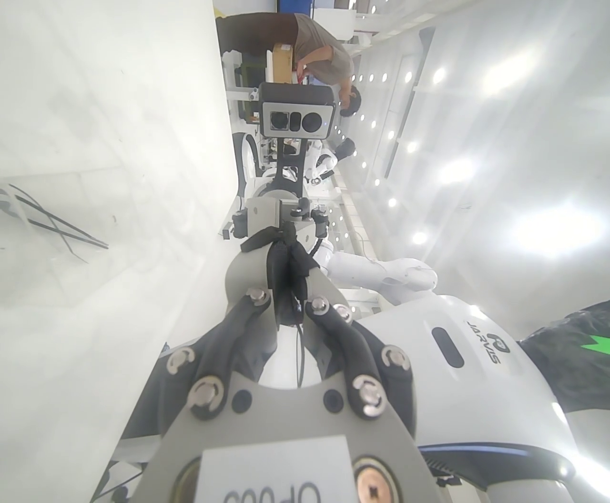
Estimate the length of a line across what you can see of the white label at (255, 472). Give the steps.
Actual size ≈ 3.2 cm
Edges: (199, 475), (352, 468)
Apparent size = √((352 − 199)² + (475 − 468)²) = 153 px
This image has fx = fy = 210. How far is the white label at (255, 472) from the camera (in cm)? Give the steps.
Distance = focal length × actual size ÷ apparent size = 210 × 3.2 ÷ 153 = 4.4 cm
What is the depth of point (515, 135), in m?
3.330
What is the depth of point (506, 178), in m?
3.442
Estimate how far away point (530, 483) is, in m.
0.287
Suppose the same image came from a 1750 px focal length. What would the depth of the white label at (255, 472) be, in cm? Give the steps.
Distance = focal length × actual size ÷ apparent size = 1750 × 3.2 ÷ 153 = 36.6 cm
